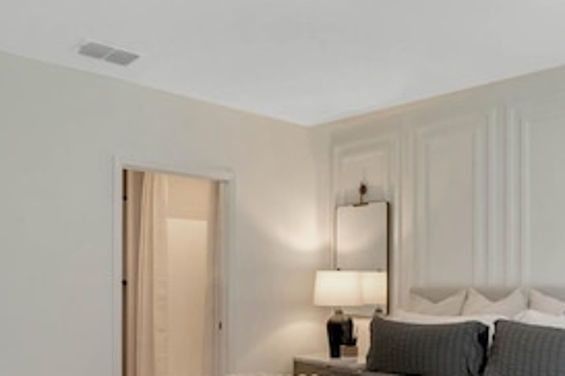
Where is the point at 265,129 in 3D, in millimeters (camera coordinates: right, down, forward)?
(-94, -418, 4835)

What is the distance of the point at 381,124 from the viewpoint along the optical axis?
15.3 ft

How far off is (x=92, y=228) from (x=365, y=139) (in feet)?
6.70

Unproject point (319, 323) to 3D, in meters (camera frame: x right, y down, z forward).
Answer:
(0.31, 1.10, 4.97)

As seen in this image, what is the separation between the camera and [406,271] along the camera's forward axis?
14.1 ft

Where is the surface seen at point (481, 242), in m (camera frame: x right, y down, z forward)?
(1.27, 0.35, 3.84)

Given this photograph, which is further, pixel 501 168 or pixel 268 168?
pixel 268 168

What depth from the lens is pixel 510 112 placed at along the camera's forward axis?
12.4 feet

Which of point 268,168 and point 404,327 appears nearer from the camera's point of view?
point 404,327

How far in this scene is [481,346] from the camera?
309 cm

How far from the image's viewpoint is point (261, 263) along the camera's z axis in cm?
468

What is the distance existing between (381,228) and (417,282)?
0.50 meters

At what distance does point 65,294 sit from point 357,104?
2.26 m

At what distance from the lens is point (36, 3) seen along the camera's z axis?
3.10 m

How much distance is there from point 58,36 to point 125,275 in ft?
8.82

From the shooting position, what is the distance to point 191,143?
4.41 m

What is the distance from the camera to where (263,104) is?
453cm

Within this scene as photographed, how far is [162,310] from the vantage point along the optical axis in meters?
5.45

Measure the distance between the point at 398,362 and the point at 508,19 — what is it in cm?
183

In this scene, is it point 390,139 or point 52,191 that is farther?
point 390,139

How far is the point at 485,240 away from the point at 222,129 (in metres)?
1.98
